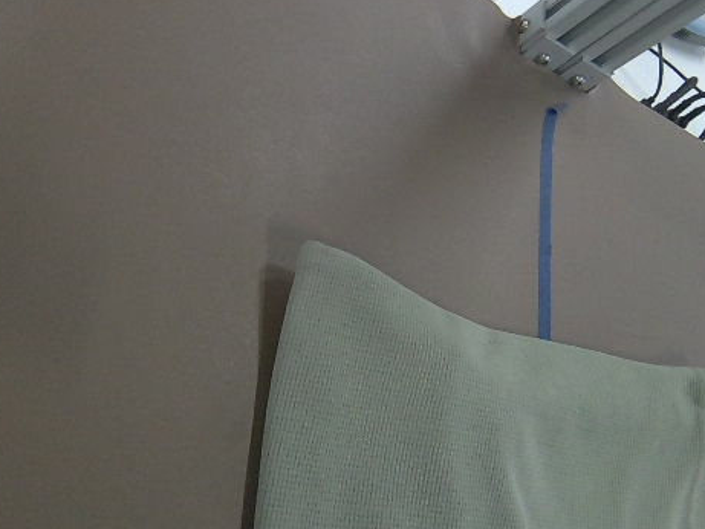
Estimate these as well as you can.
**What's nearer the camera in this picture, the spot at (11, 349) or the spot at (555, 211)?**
spot at (11, 349)

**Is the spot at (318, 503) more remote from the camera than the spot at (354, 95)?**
no

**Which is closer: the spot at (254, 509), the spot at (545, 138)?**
spot at (254, 509)

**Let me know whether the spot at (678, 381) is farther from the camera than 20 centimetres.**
yes

